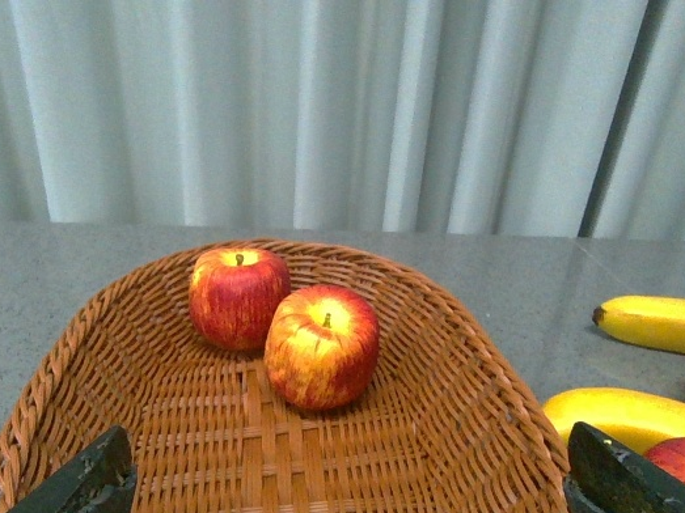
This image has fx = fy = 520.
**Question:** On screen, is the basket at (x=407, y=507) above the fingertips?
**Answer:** no

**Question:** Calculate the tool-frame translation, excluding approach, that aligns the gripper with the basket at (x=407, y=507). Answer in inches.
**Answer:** right: 1.8 in / down: 5.6 in

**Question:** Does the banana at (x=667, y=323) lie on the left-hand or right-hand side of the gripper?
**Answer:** right

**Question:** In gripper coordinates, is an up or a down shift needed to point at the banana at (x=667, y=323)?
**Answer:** down

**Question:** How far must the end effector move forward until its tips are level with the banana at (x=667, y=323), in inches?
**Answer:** 10.4 in

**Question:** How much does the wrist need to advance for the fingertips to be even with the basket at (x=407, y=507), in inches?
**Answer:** 3.9 in

